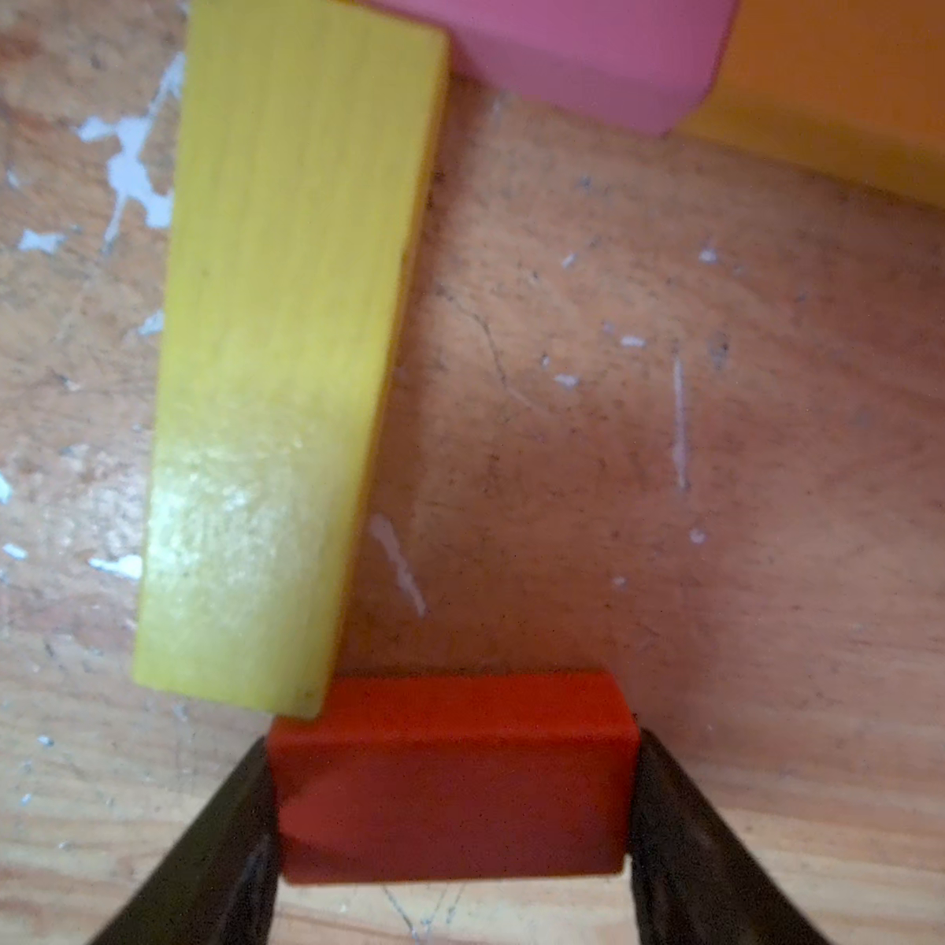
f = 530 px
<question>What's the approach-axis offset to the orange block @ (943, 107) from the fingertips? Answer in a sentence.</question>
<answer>Counting only the direction the gripper points, the orange block @ (943, 107) is ahead of the jaw tips by 0.014 m.</answer>
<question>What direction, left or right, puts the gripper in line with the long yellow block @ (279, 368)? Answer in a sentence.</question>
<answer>The side of the gripper that the long yellow block @ (279, 368) is on is the left.</answer>
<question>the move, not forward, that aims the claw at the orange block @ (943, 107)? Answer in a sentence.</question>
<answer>The lateral and vertical move bringing the gripper in line with the orange block @ (943, 107) is 0.059 m right and 0.095 m up.</answer>
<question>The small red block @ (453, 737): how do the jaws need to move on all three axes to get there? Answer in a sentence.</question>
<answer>From the current fingertip position, the small red block @ (453, 737) is reached by moving 0.001 m left, 0.015 m up and 0.006 m back.</answer>
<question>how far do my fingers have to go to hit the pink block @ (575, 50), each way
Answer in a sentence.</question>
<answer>Reaching the pink block @ (575, 50) means the fingers travel 0.013 m right, 0.101 m up and 0.014 m forward.</answer>
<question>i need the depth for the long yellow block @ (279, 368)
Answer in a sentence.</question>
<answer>The depth of the long yellow block @ (279, 368) is 0.072 m.</answer>
